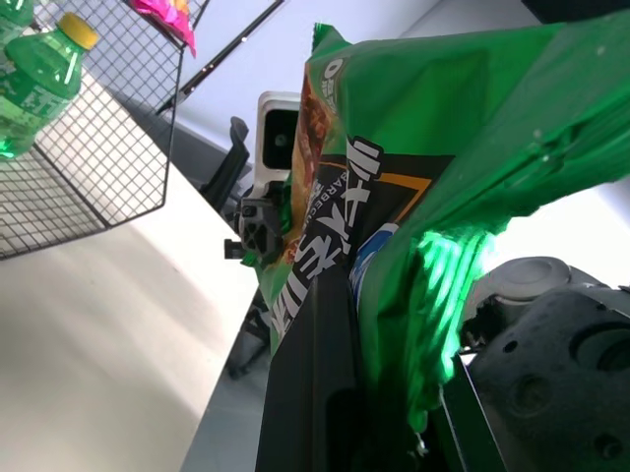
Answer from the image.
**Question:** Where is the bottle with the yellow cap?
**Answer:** It is in the wire mesh basket, next to another green bottle.

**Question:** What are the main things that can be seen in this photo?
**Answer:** A green snack bag, a wire mesh basket, green bottles, a pink package, a pale tabletop and dark robot parts are in view.

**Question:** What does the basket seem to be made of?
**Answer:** It seems to be made of dark metal wire mesh.

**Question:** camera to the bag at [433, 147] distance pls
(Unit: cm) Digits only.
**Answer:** 7.5

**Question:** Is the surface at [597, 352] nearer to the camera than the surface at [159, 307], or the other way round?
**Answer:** surface at [597, 352]

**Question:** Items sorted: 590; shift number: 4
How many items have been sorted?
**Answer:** 590 items

